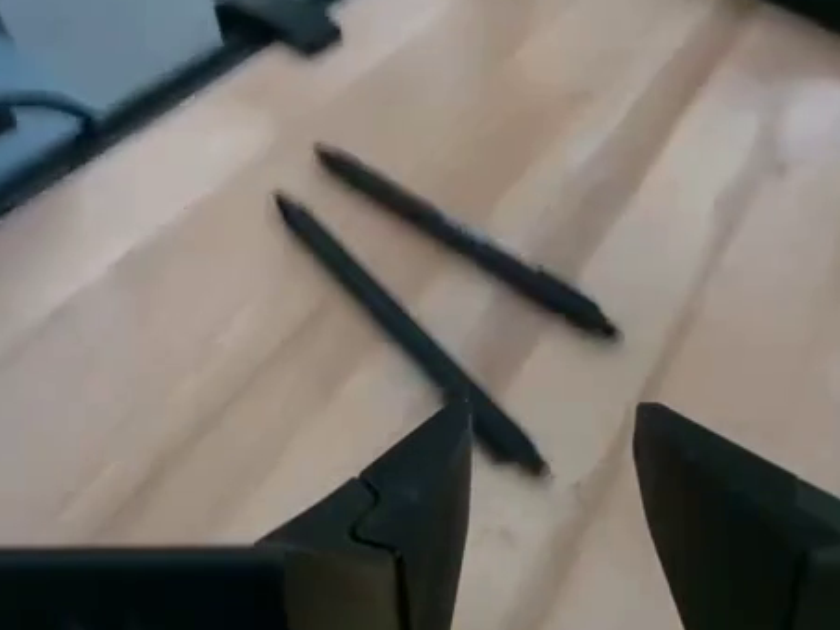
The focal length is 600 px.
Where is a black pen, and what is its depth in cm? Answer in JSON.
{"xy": [531, 280], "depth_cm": 23.2}
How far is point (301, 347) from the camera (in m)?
0.207
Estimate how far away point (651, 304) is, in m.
0.241
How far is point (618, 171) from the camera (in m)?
0.278
